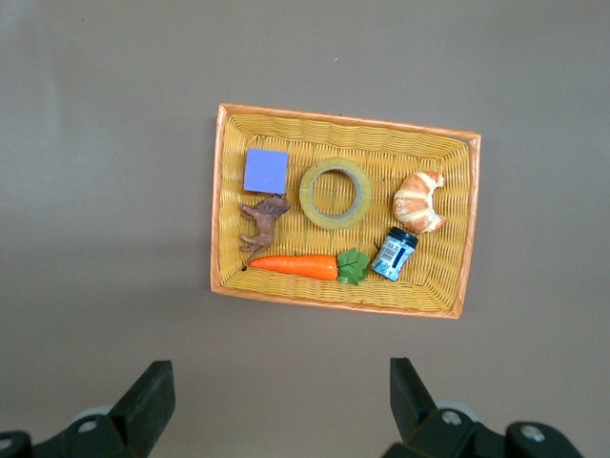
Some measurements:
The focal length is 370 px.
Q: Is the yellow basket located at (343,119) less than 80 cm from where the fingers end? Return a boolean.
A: True
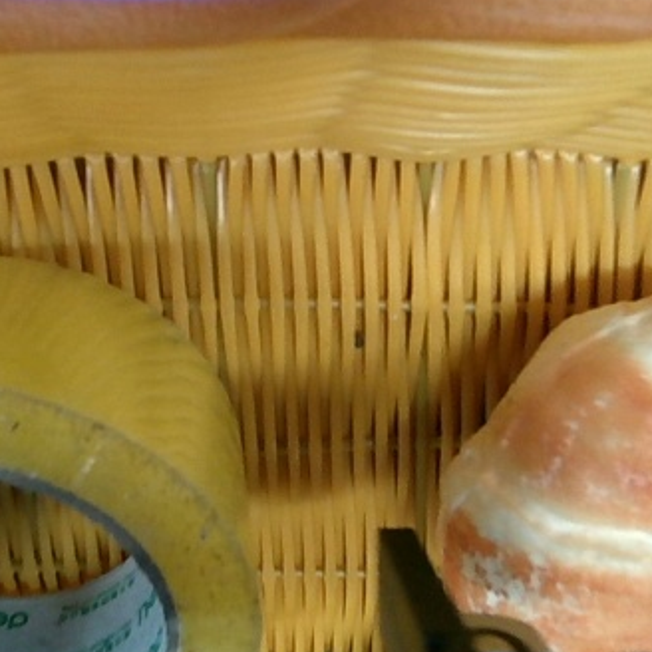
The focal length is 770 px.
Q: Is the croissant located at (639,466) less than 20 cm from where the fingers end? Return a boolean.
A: True
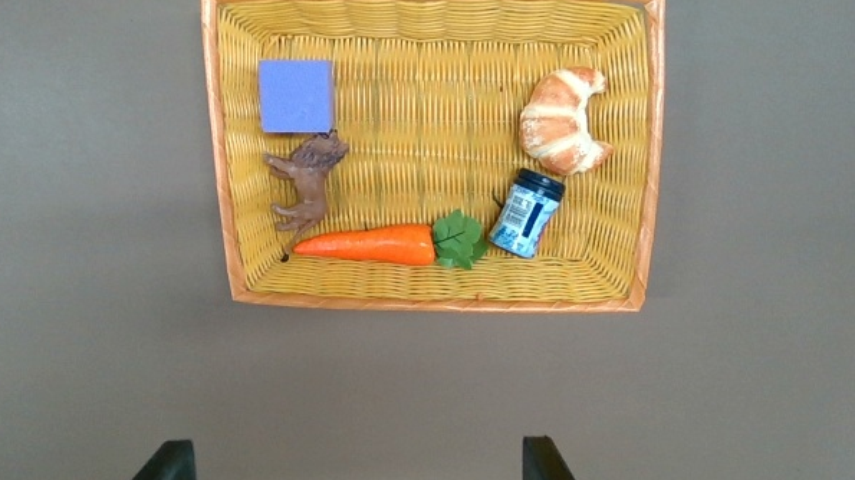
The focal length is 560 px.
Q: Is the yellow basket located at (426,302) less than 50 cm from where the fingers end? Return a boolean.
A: True
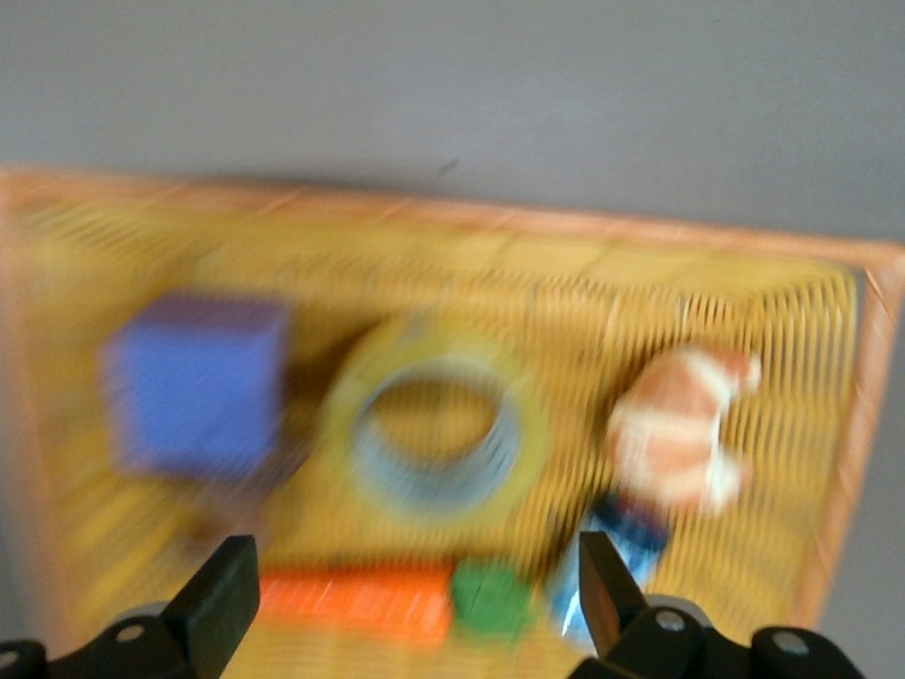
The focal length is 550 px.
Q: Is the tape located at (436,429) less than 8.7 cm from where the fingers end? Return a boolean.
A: False
